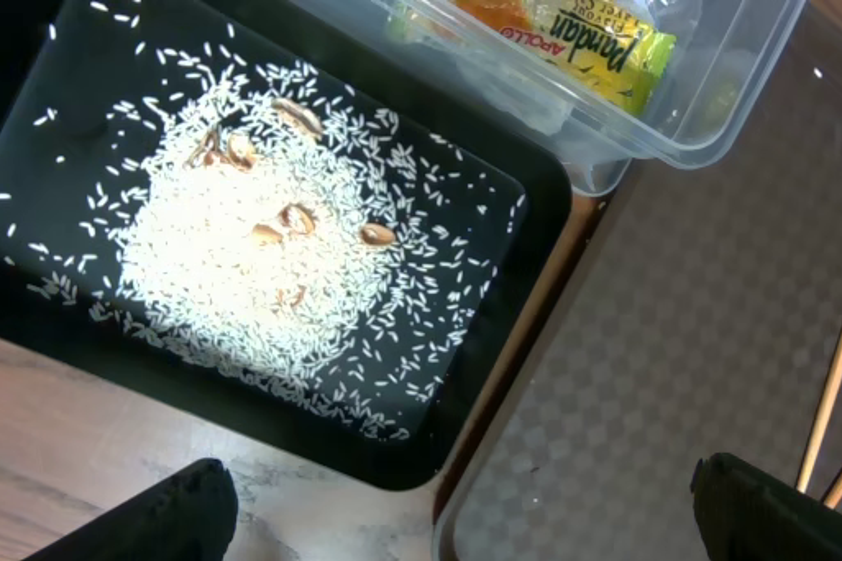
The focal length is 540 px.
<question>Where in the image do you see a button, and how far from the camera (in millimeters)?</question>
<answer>No button in view.</answer>
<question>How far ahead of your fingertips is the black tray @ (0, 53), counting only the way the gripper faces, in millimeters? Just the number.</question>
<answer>191</answer>
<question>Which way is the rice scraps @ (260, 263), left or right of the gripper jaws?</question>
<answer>left</answer>
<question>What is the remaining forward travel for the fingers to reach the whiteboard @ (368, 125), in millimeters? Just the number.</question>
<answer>Whiteboard not visible.</answer>
